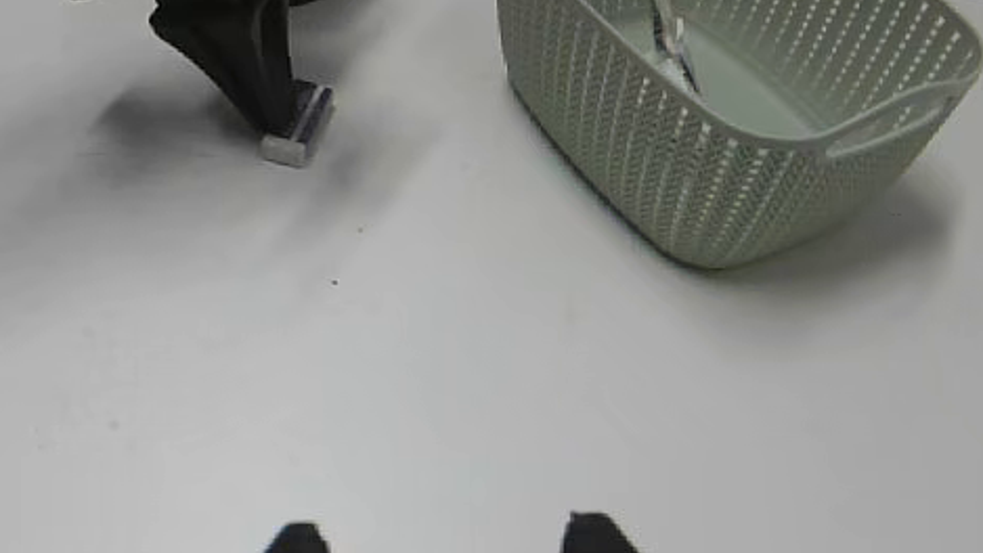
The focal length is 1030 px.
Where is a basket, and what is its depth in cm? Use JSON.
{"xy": [837, 63], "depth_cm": 50.3}
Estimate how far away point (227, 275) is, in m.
0.443
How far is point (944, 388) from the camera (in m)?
0.435
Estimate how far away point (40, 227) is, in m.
0.451
